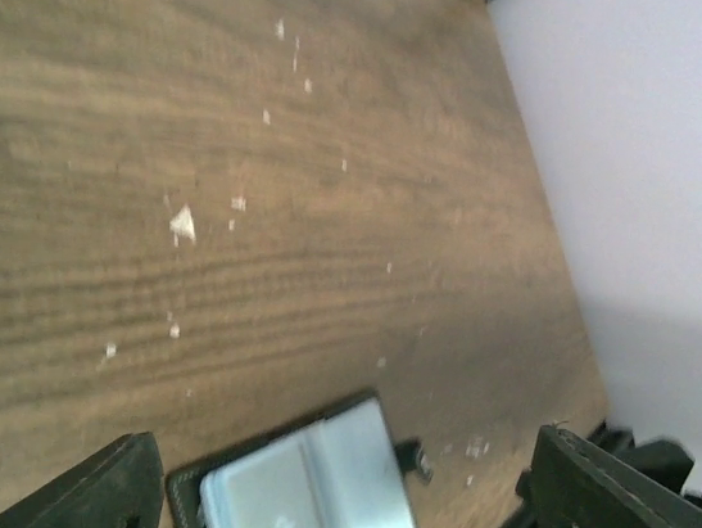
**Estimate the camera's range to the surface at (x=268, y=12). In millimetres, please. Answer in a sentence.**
Measured from the camera, the surface at (x=268, y=12) is 376 millimetres away.

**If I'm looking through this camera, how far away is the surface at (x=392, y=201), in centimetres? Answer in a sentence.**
In this image, the depth of the surface at (x=392, y=201) is roughly 42.6 centimetres.

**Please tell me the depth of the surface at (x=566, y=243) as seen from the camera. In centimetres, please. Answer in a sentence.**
Seen from the camera, the surface at (x=566, y=243) lies at a depth of 77.4 centimetres.

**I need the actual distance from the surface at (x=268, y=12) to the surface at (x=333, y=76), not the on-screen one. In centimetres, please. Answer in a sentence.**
The distance separating the surface at (x=268, y=12) and the surface at (x=333, y=76) is roughly 6.9 centimetres.

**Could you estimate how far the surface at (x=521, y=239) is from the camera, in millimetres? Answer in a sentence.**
Along the camera's viewing axis, the surface at (x=521, y=239) is 624 millimetres out.

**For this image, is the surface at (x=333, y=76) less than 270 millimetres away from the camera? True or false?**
False.

